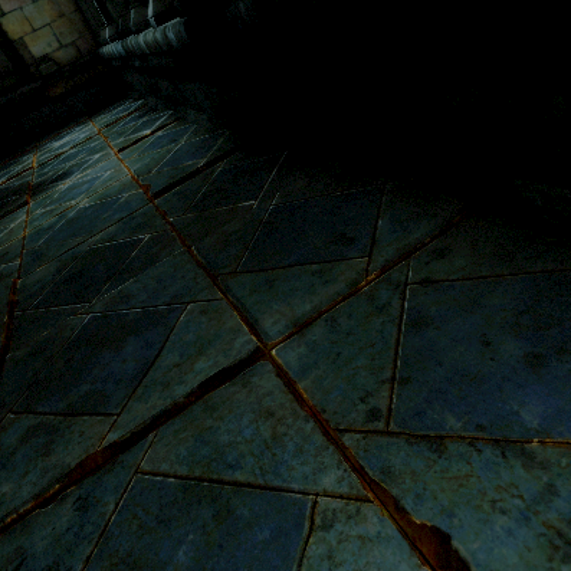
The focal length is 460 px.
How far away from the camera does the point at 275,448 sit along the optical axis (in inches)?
47.0

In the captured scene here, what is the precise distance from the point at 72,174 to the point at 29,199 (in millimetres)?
489

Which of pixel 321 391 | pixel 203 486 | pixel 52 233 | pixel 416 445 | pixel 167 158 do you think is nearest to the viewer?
pixel 416 445

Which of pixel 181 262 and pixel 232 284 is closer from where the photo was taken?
pixel 232 284

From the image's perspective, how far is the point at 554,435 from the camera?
0.97 m

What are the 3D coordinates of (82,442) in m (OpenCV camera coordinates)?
(-0.63, 0.48, 1.42)

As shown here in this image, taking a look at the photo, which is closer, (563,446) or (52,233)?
(563,446)

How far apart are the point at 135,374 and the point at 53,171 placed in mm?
4510

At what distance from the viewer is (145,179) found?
3352 mm

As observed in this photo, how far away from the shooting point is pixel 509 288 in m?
1.30

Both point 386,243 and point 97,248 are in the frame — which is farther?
point 97,248

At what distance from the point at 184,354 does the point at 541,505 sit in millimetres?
1070

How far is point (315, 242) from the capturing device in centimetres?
181

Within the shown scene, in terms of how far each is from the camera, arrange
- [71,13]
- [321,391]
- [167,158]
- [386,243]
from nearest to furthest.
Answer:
[321,391], [386,243], [167,158], [71,13]

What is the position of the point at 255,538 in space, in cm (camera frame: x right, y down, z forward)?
(-7, 55, 104)

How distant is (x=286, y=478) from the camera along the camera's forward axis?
112 cm

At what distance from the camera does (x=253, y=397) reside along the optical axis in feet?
4.43

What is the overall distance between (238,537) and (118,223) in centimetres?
234

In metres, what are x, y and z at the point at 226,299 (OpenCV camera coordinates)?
(-0.23, 0.05, 1.75)

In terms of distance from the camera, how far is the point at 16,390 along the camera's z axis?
179 centimetres

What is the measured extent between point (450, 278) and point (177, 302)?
3.38 feet

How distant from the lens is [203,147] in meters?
3.41

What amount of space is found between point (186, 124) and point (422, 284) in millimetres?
3637
